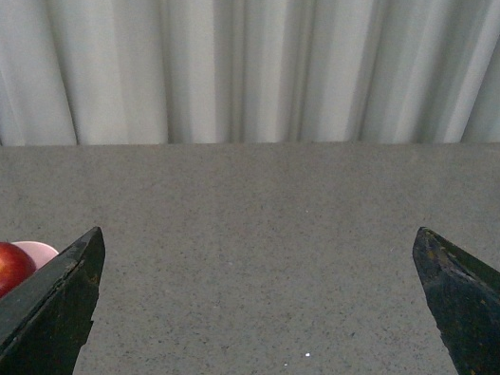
[INFO] left/right shift for the apple: 21.5 cm left
[INFO] Aim at the apple image vertical direction: Down
[INFO] depth reading for the apple: 36.4 cm
